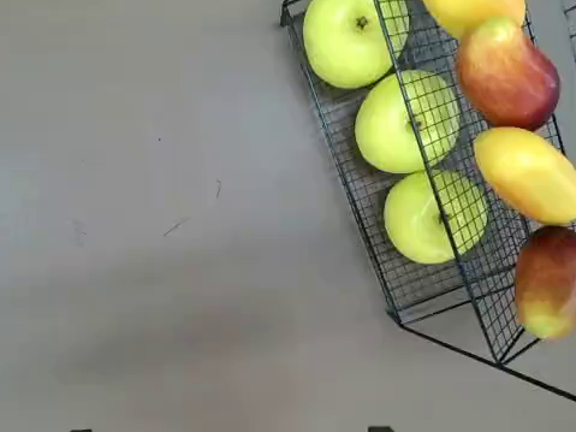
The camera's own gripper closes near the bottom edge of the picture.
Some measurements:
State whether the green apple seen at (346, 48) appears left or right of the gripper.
Right!
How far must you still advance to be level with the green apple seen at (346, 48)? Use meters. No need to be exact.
0.35 m in the pointing direction.
